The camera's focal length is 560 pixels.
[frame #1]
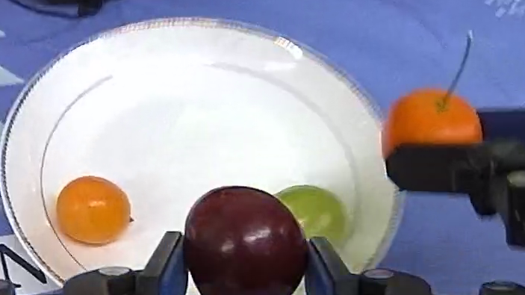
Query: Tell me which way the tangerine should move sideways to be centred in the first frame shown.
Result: left
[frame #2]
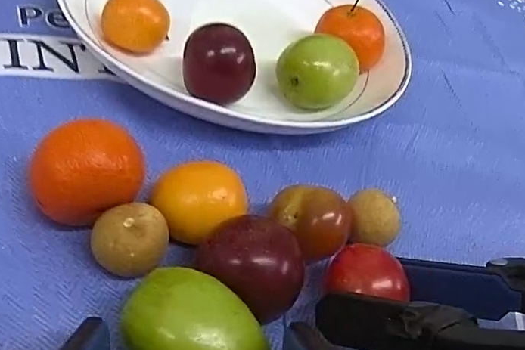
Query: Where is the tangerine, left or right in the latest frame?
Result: left
